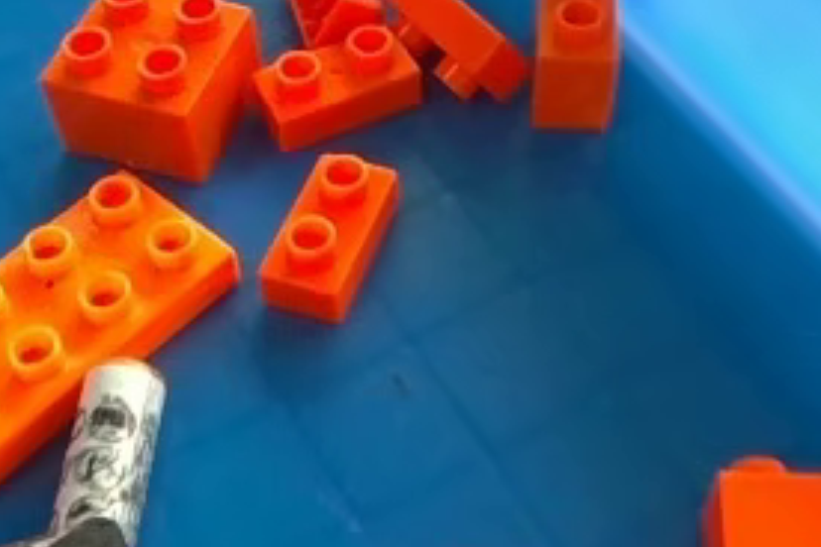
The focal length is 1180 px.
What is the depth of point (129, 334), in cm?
19.6
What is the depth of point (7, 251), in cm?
21.5
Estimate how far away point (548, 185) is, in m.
0.219
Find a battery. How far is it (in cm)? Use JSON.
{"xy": [105, 450], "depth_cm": 18.3}
